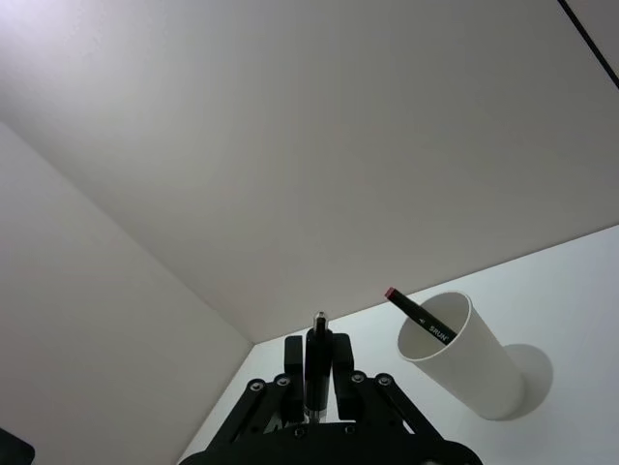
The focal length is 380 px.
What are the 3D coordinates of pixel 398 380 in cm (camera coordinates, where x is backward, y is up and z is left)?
(-54.0, -20.9, -13.0)

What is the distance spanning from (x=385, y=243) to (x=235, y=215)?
11.73 inches

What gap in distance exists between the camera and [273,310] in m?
0.93

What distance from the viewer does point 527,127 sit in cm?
42.7

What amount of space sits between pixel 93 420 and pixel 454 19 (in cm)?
93.9

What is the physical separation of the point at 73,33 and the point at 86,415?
0.73m

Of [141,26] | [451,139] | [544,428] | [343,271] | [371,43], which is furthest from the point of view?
[343,271]

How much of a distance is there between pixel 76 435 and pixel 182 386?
0.23 metres

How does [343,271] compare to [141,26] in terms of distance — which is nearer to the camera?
[141,26]

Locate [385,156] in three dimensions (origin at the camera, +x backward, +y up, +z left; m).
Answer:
(-0.529, 0.106, -0.108)

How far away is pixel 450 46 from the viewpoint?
1.336 ft

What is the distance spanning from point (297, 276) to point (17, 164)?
0.69 m

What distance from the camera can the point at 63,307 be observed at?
81.7 cm

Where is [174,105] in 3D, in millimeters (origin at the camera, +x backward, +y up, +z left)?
(-630, 212, 221)

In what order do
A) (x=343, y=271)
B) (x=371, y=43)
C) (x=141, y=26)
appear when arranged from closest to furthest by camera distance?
(x=371, y=43) < (x=141, y=26) < (x=343, y=271)

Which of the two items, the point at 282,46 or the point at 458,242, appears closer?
the point at 282,46

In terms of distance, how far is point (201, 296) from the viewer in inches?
41.18

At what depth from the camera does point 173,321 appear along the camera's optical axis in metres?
0.95

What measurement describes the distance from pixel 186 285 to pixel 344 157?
639 millimetres

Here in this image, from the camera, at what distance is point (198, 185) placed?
73.6cm

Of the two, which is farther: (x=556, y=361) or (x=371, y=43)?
(x=371, y=43)

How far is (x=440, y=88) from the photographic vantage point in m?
0.44

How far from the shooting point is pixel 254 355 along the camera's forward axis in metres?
1.00
